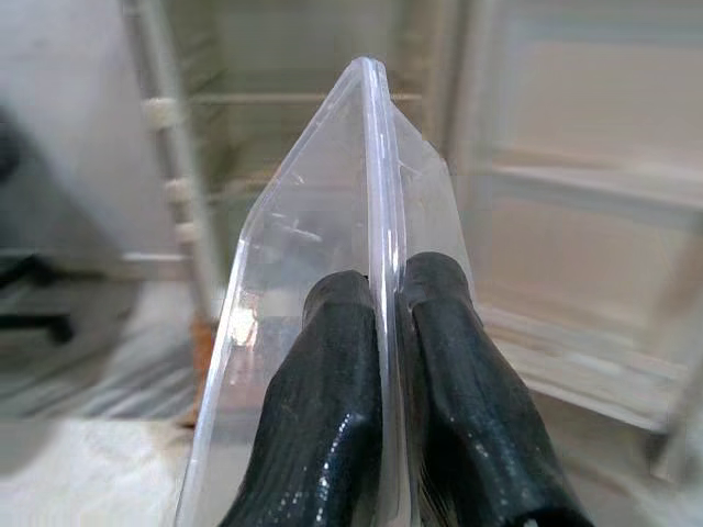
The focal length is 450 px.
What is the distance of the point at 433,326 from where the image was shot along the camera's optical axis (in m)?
0.068

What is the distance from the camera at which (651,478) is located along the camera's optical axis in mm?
862

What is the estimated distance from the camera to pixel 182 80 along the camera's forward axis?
2.182 ft

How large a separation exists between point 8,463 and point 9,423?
0.096 m

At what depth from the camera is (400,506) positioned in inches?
2.72

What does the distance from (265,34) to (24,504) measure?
98.0 centimetres

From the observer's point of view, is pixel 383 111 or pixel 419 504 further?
pixel 383 111

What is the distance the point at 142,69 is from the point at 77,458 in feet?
2.416

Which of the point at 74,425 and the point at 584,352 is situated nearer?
the point at 584,352

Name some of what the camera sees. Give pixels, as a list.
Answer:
- clear plastic tray (328,220)

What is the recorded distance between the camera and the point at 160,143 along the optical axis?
64.1 cm

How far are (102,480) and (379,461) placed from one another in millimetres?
971

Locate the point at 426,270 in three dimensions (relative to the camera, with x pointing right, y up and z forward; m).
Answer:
(0.014, -0.002, 0.084)

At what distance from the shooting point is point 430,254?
0.294 feet

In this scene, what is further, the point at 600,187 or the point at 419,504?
the point at 600,187

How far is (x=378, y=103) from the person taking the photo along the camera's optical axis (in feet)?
0.408

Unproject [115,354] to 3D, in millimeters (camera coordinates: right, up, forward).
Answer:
(-572, -230, 1064)

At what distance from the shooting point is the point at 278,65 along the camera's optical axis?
90.5 cm
